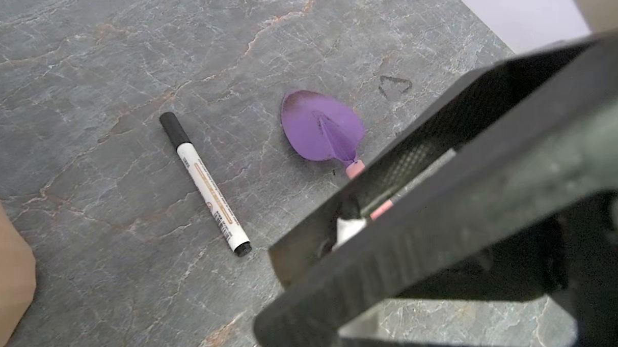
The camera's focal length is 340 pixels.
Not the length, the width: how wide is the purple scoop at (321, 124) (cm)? Roughly 8.1 centimeters.
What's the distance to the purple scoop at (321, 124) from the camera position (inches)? Roughly 12.6 inches.
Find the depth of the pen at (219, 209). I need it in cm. Roughly 27.0 centimeters.
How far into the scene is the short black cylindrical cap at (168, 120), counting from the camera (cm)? Roughly 29.8 centimeters.
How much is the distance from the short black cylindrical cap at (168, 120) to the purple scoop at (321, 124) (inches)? Roughly 5.2 inches.
